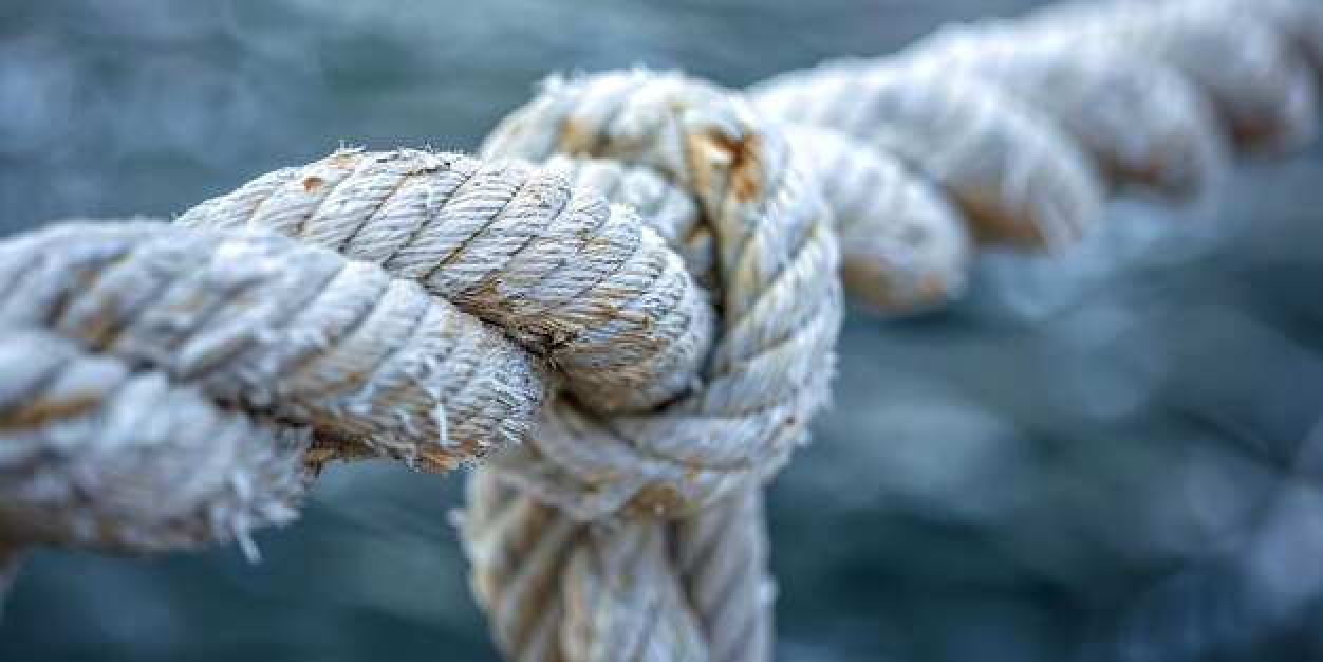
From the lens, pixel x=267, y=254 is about 27.2cm away.
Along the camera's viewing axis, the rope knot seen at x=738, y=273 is 34.2cm out.
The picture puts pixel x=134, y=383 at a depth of 25.8cm.
